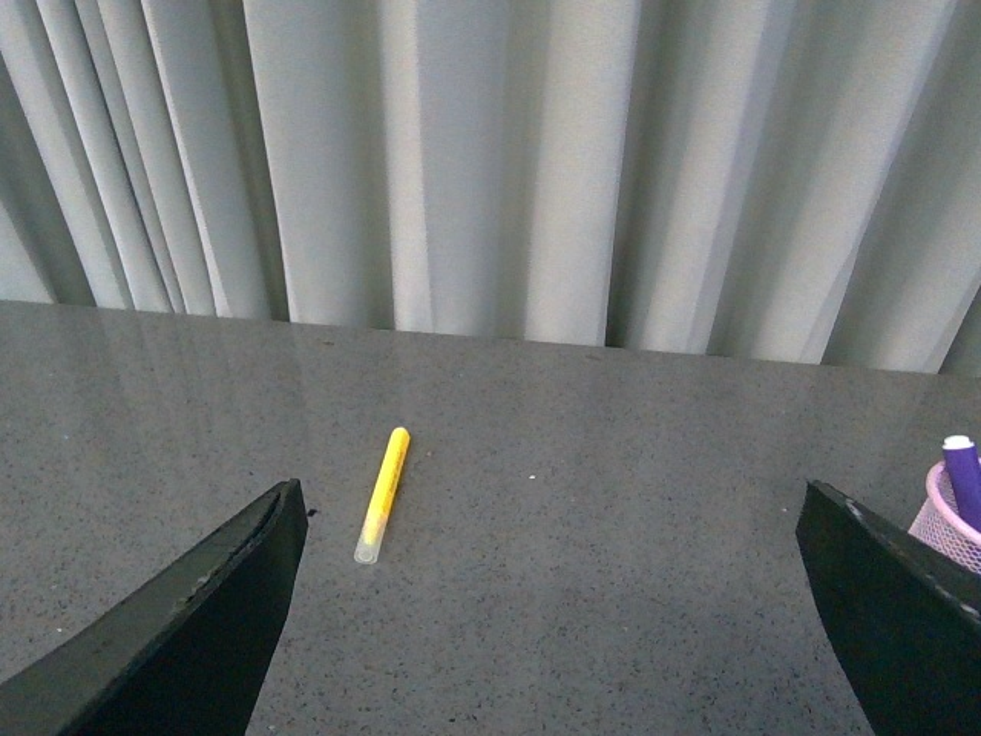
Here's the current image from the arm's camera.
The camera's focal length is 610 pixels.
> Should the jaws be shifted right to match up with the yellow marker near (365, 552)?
No.
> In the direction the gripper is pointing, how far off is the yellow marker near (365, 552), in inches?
Roughly 8.4 inches ahead of the tips.
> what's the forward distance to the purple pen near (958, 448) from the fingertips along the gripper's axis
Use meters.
0.201 meters along the approach axis.
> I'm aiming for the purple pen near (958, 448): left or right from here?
The answer is right.
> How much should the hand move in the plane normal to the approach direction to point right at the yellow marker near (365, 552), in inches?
The gripper should go 3.6 inches left and 9.1 inches down.
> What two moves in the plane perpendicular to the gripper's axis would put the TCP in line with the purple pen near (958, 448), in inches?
The in-plane displacement from the gripper axis to the purple pen near (958, 448) amounts to 10.2 inches right and 5.5 inches down.
